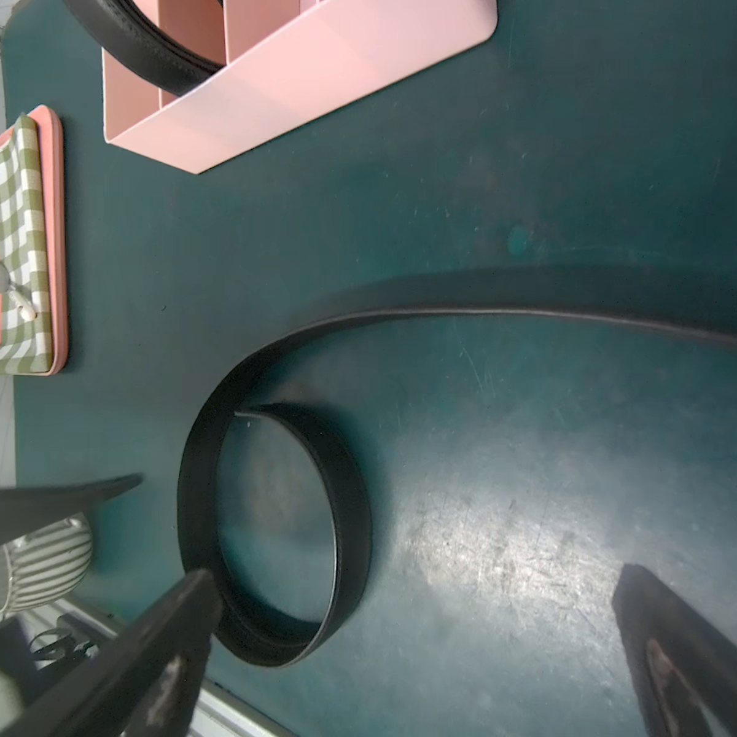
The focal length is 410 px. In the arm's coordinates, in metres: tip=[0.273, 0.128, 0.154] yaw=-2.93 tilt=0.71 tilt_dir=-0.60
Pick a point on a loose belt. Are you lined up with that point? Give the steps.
Loose belt: pixel (351, 510)
Where the gripper would land, going straight down: (545, 474)
Gap right in the image ≈ -0.116 m
Gap up in the image ≈ -0.031 m
Image right, in the arm's axes = (cos(yaw), sin(yaw)) = (cos(-2.93), sin(-2.93)) = (-0.978, -0.210)
Image up, in the arm's axes = (-sin(yaw), cos(yaw)) = (0.210, -0.978)
Move = gap right * image right + gap up * image up = -0.116 * (-0.978, -0.210) + (-0.031) * (0.210, -0.978) = (0.107, 0.055) m
Goal = tip + move = (0.273, 0.128) + (0.107, 0.055) = (0.380, 0.183) m
Distance to move = sqrt(0.107^2 + 0.055^2) = 0.120 m
Lined up (within 0.02 m)? 0.120 >= 0.02, so no
